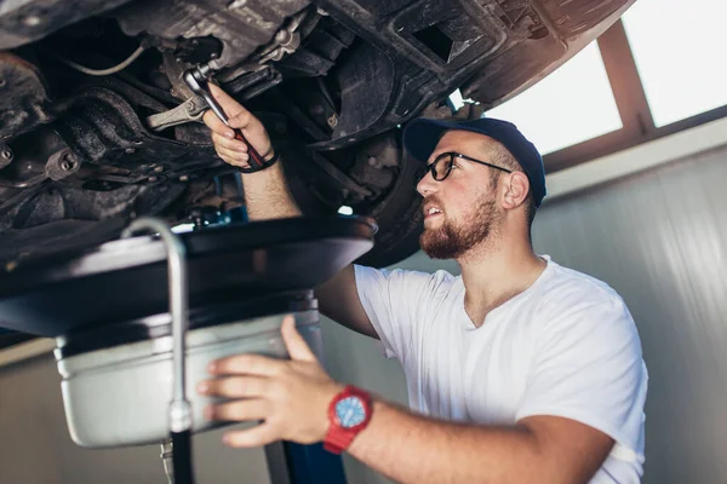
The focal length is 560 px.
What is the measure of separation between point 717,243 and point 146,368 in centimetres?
166

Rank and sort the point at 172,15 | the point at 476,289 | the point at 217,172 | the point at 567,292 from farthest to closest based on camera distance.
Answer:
the point at 217,172 → the point at 476,289 → the point at 567,292 → the point at 172,15

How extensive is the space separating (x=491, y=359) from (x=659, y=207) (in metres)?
1.02

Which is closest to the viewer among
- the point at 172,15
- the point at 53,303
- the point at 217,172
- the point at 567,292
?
the point at 53,303

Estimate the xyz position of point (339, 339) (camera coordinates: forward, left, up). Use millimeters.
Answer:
(2090, 88, -362)

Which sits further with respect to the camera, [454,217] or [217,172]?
[217,172]

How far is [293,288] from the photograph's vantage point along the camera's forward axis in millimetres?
706

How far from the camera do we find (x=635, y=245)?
1755 mm

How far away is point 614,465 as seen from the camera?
3.06 ft

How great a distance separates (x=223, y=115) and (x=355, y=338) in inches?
48.9

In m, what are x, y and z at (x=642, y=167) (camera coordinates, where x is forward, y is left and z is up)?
(1.78, -0.88, 0.23)

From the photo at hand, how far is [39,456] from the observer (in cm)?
266

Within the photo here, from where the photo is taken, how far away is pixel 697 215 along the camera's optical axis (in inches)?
66.5

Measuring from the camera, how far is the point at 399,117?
4.07 ft

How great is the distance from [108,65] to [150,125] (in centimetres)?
14

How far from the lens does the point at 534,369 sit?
3.00 feet

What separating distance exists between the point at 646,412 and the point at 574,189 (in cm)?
72

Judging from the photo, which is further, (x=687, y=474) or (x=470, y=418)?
(x=687, y=474)

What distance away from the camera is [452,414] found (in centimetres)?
113

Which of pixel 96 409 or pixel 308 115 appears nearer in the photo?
pixel 96 409

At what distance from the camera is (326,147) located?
51.6 inches

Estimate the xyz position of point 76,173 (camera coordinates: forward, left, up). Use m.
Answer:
(1.25, 0.63, 0.15)

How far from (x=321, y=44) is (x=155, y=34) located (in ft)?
1.22
